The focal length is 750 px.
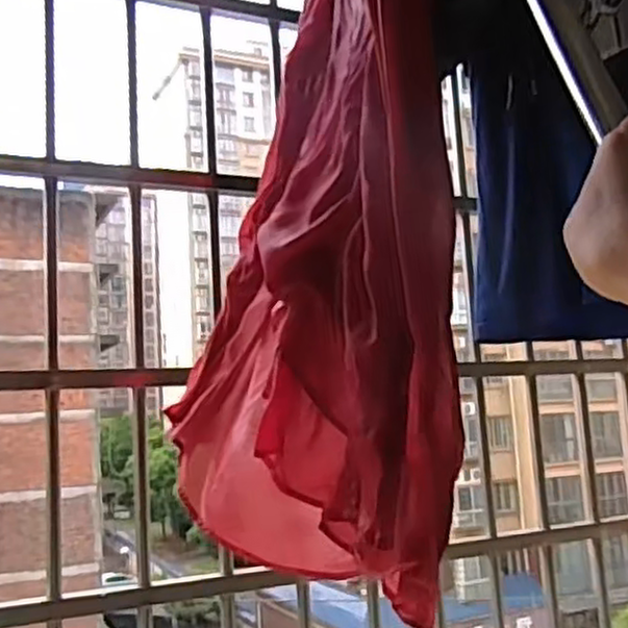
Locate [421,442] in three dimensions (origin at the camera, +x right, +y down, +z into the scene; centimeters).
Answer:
(8.1, 9.8, 57.4)

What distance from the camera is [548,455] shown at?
4.361 ft

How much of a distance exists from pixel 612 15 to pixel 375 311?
55.6cm

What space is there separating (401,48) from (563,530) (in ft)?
3.014

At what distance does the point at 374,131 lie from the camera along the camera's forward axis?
62.4 centimetres

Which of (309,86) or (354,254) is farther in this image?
(309,86)

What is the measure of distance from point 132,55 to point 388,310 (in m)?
0.623

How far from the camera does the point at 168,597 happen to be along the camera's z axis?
0.918 metres

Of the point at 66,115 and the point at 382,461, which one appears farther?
the point at 66,115

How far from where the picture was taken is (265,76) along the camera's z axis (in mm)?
1099

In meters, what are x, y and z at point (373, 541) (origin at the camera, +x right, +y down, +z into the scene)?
(0.043, 0.169, 0.555)

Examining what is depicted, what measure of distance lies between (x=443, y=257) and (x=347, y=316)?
89 millimetres

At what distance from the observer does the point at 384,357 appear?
22.90 inches

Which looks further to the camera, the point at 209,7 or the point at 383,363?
the point at 209,7

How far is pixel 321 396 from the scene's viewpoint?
661mm

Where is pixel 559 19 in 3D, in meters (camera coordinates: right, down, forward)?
(0.124, -0.149, 0.388)

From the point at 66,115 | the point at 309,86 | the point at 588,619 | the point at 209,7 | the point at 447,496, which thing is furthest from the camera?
the point at 588,619

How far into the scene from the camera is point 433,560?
1.853 feet

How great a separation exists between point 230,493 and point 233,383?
0.400ft

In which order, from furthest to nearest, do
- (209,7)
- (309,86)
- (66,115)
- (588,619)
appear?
1. (588,619)
2. (209,7)
3. (66,115)
4. (309,86)

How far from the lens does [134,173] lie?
0.989m

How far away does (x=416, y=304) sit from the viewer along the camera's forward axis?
1.903 feet

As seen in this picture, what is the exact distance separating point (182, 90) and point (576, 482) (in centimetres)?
89.4
